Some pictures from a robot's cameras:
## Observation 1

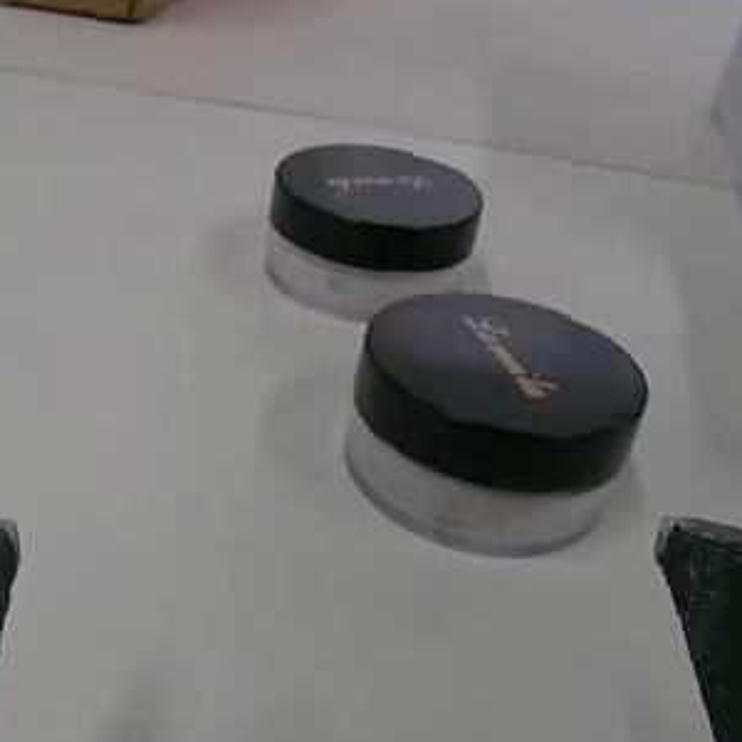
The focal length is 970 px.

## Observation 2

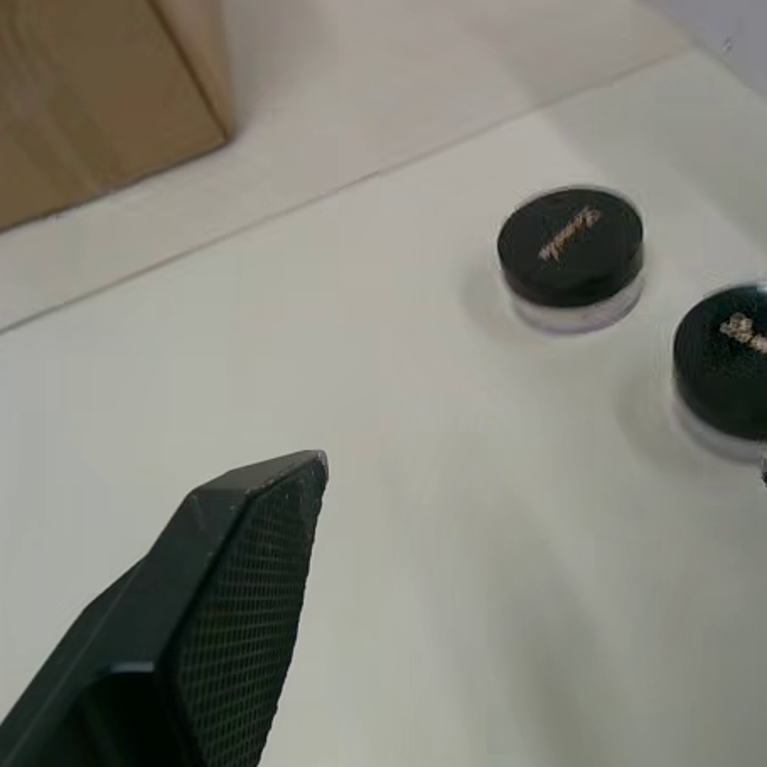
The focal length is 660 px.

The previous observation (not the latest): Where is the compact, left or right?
Right
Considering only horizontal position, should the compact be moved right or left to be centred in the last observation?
Left
